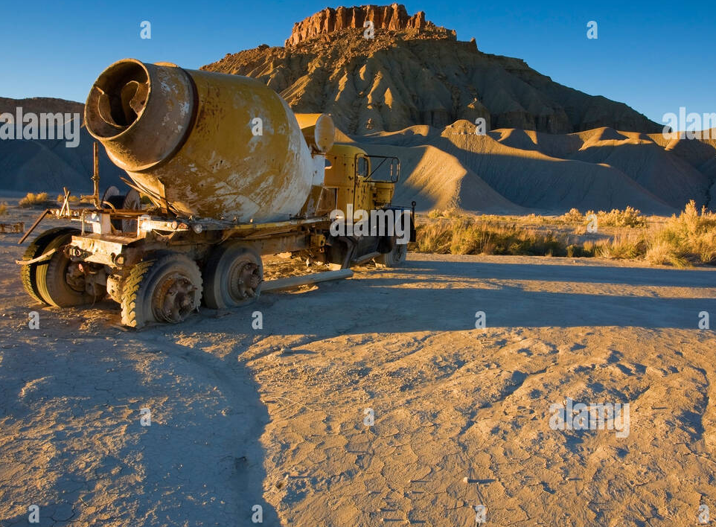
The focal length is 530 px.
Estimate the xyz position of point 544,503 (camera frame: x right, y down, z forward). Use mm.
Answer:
(1127, 1448, 3175)

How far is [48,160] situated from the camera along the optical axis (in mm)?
62092

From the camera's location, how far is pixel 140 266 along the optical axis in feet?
22.1

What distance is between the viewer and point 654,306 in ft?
27.7

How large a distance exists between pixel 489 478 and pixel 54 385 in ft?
12.6

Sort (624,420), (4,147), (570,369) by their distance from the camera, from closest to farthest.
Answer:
(624,420) < (570,369) < (4,147)

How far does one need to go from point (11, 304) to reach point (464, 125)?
230 ft

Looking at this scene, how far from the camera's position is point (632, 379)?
5113 millimetres

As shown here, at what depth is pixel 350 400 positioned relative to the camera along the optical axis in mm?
4697

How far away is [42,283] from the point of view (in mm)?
7644

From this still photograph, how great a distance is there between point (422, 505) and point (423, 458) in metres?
0.55

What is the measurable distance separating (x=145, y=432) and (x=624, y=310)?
707cm

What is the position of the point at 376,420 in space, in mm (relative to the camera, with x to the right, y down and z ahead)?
(151, 1272, 4298)

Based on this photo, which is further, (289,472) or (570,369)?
(570,369)

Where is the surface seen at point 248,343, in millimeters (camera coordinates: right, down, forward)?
(-1323, 966, 6428)

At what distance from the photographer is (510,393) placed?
190 inches

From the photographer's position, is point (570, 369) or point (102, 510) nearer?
point (102, 510)

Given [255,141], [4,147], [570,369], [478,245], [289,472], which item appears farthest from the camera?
[4,147]

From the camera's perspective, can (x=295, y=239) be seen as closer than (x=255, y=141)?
No

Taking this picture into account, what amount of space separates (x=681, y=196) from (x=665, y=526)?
7227cm

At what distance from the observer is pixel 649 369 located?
5398mm

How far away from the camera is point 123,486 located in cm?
329

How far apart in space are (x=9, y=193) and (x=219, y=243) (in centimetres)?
5107
